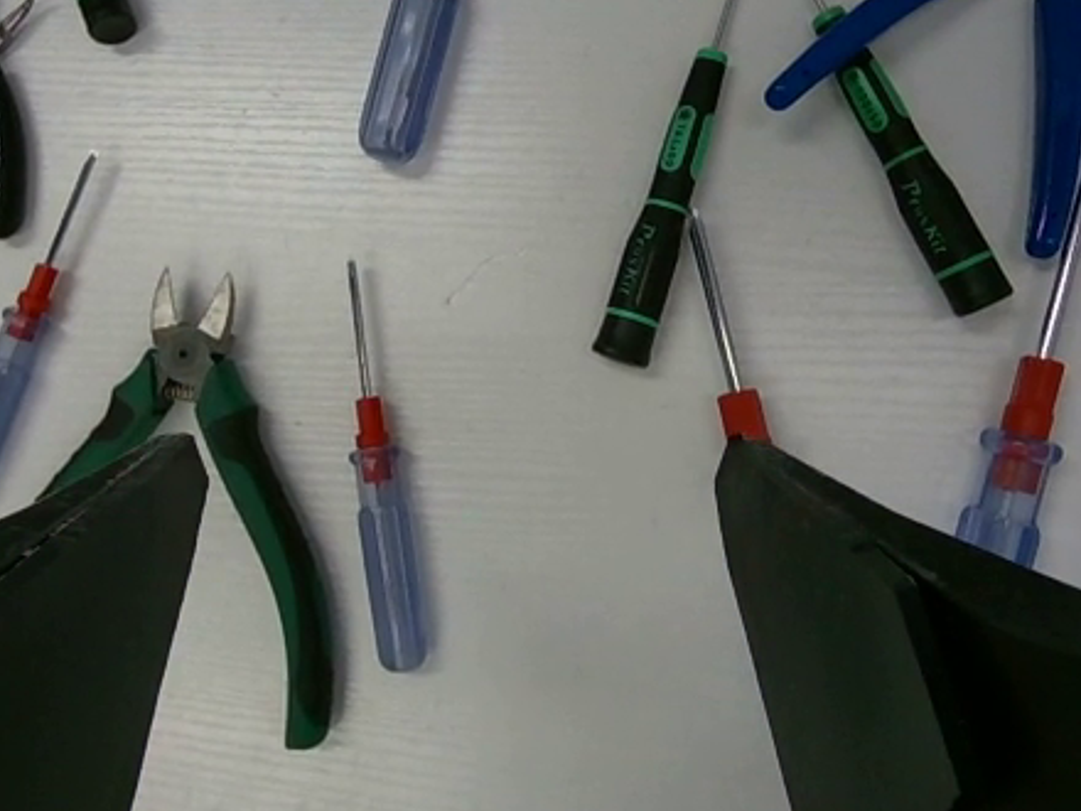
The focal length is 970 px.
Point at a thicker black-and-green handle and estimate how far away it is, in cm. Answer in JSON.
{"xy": [649, 259], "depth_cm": 28.1}
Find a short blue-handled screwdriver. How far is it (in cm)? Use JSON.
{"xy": [394, 573], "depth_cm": 29.4}
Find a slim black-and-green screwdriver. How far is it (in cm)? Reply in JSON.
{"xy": [956, 251], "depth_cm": 26.5}
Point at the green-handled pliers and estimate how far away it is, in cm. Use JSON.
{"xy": [185, 364], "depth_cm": 30.6}
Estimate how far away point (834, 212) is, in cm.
28.5
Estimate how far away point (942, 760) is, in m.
0.08
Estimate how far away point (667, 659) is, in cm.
28.7
